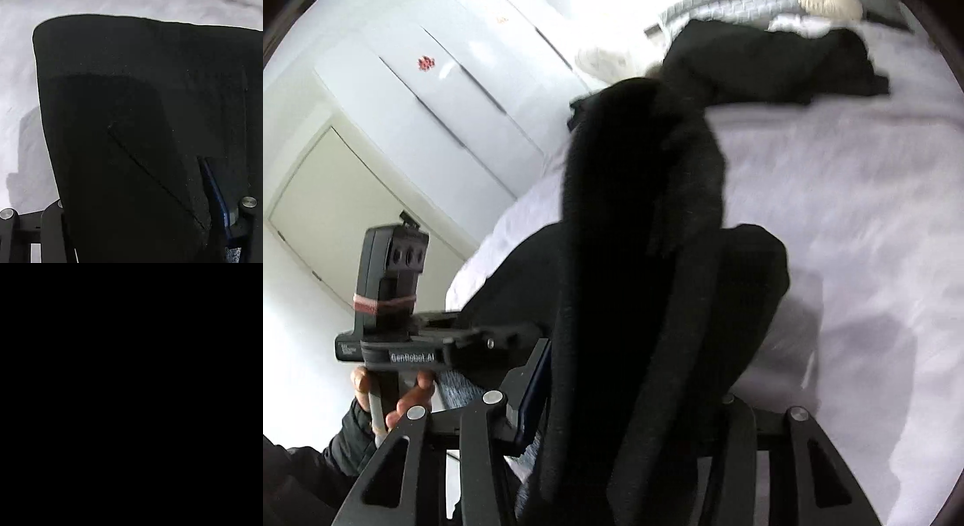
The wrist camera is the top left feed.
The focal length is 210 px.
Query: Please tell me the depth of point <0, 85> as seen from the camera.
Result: 18.8 cm
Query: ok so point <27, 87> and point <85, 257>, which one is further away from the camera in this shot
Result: point <27, 87>
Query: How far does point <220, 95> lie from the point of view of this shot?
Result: 16.2 cm
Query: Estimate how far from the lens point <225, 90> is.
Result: 16.3 cm
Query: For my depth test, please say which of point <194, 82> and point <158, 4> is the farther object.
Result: point <158, 4>
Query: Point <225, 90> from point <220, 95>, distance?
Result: 0.7 cm
